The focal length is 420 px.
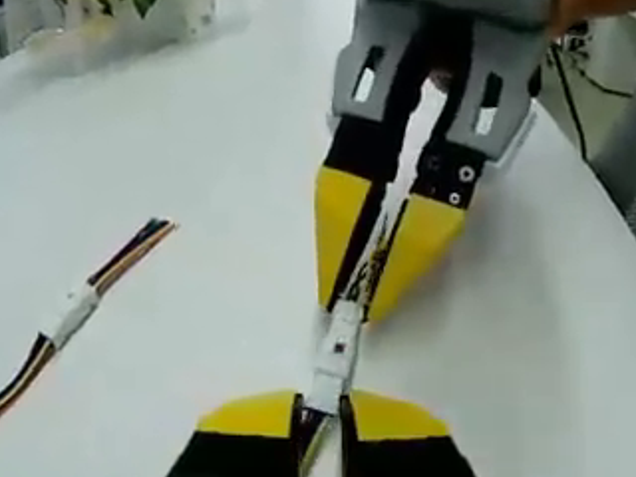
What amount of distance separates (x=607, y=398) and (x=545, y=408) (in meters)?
0.03

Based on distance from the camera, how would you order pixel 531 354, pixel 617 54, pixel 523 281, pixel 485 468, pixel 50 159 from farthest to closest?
1. pixel 617 54
2. pixel 50 159
3. pixel 523 281
4. pixel 531 354
5. pixel 485 468

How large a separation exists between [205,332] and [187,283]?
0.03 m

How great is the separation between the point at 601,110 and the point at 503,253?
9.750 ft

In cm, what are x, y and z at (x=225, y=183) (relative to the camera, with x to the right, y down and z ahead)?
(-5.8, -3.4, 25.9)

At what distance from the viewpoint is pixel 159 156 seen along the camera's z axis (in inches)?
11.56

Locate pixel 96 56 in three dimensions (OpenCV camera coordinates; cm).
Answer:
(-36.1, -28.3, 56.2)

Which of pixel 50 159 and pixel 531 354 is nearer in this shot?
pixel 531 354

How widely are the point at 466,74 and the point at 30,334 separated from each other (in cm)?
22.2

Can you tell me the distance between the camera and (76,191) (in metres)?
0.26

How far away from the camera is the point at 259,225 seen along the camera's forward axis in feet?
0.74

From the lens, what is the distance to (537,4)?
0.12m

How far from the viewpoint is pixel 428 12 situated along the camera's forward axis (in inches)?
6.02

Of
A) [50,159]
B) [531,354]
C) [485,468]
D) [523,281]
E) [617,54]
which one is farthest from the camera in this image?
[617,54]

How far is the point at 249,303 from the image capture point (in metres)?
0.18

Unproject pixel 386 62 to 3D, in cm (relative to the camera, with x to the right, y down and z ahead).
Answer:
(2.7, -6.9, 15.3)

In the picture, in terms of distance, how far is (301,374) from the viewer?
0.495ft

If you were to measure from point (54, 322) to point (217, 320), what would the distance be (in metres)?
0.07

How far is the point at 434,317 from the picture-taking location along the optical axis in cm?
17.0

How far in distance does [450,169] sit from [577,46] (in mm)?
4276

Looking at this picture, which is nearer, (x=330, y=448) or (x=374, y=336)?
(x=330, y=448)

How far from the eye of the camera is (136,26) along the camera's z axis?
572 millimetres

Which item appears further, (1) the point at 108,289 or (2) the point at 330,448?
(1) the point at 108,289
